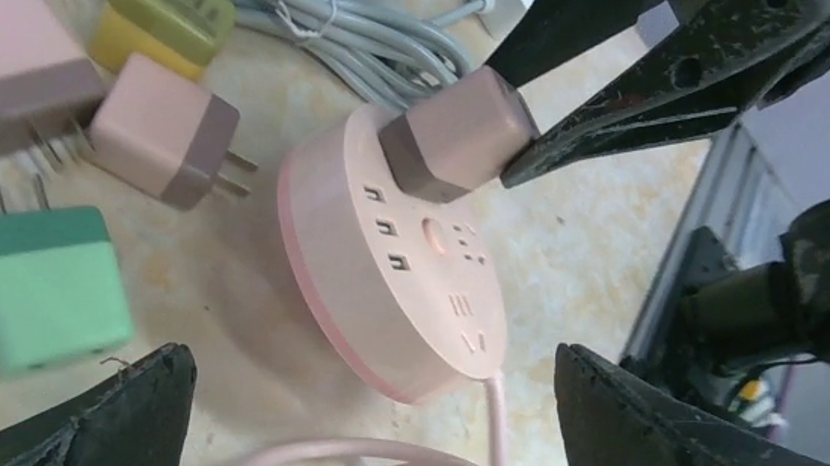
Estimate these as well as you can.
Suppose the robot is aiming for the teal plug @ (38, 273) but is positioned above the yellow plug @ (166, 18) by mistake. To fix this, should it move left or right?
a) right
b) left
Answer: b) left
If this photo is mirrored horizontally, which side of the yellow plug @ (166, 18) will the teal plug @ (38, 273) be on, right or left?
a) right
b) left
Answer: a) right
If pixels are streamed from the bottom row upward, does the yellow plug @ (166, 18) arrive before the teal plug @ (38, 273)?
a) no
b) yes
Answer: a) no
